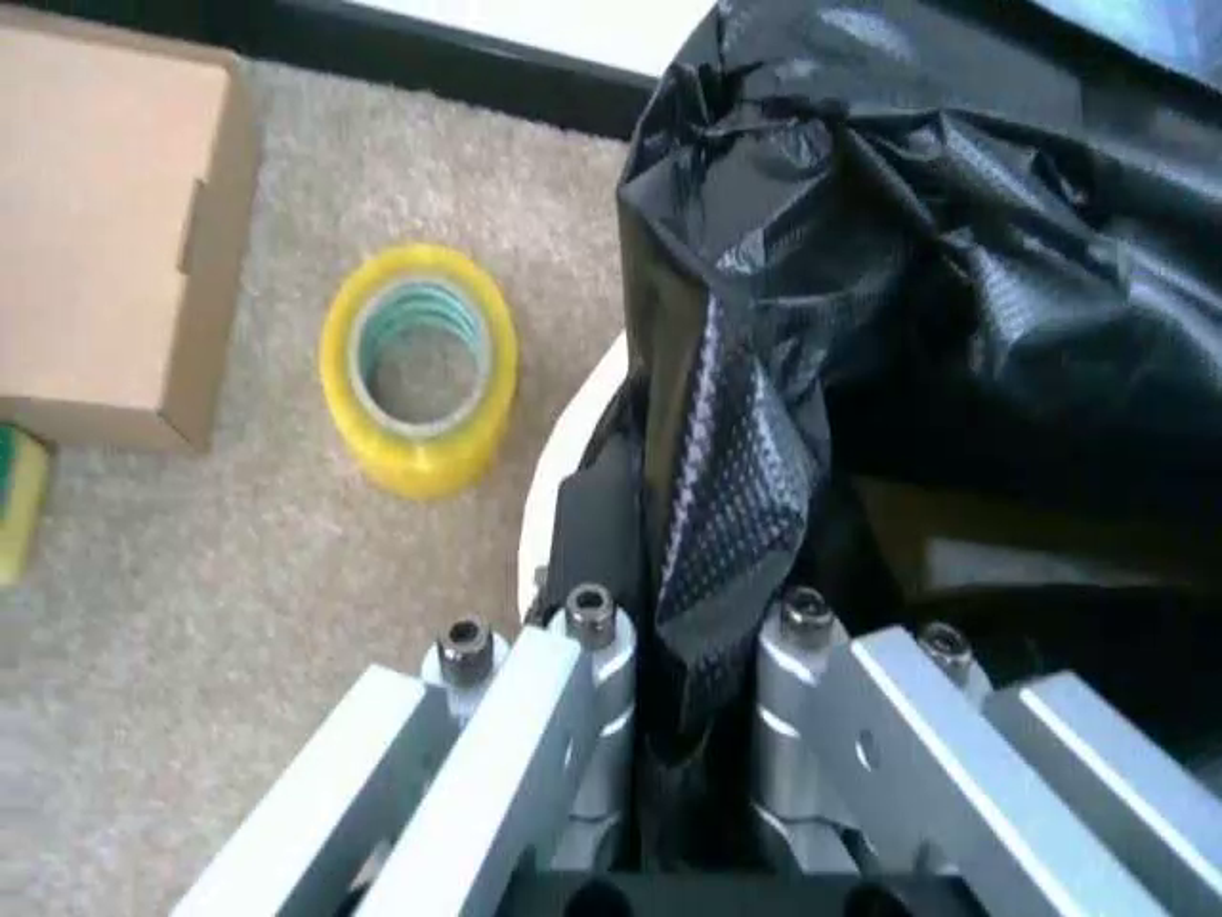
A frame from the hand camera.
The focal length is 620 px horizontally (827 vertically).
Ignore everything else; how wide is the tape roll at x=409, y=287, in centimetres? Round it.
~12 centimetres.
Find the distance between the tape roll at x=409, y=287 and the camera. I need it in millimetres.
~403 millimetres.
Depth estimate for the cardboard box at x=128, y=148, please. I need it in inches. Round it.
~15 inches.
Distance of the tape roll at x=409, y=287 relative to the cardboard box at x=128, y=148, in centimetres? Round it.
~18 centimetres.
